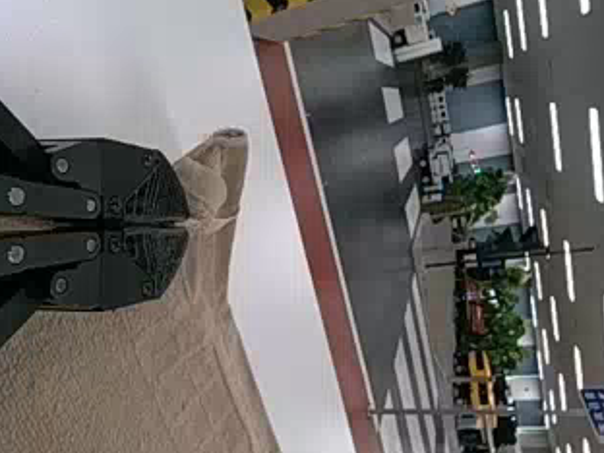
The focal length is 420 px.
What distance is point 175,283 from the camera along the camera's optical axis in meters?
0.28

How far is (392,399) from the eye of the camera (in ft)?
13.24

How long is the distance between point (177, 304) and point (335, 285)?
2.81 m

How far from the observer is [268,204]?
436 millimetres

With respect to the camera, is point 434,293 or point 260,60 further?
point 434,293

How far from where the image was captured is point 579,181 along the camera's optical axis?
20.504 ft

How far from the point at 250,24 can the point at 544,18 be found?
6866mm

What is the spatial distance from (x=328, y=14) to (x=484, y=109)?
1236.6 centimetres

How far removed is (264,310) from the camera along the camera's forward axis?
1.301 feet

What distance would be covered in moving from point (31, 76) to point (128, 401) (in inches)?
7.07

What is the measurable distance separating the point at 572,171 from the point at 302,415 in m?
7.65

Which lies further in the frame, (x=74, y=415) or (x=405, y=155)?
(x=405, y=155)

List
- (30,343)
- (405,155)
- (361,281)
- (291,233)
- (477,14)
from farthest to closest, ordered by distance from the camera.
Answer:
(477,14)
(405,155)
(361,281)
(291,233)
(30,343)

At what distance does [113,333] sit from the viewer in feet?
0.77

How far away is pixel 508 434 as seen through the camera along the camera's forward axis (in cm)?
805.3

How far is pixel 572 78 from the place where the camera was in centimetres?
586.2

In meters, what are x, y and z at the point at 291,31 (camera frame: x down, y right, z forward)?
(-1.120, -0.057, 2.409)

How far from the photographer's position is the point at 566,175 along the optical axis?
22.855 feet

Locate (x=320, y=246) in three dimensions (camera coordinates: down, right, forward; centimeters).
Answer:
(13.8, 13.1, 285.2)

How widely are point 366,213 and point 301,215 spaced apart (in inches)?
69.71

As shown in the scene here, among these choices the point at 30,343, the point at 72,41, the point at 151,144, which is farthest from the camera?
the point at 151,144

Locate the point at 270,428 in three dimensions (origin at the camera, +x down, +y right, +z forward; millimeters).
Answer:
(173, -26, 359)
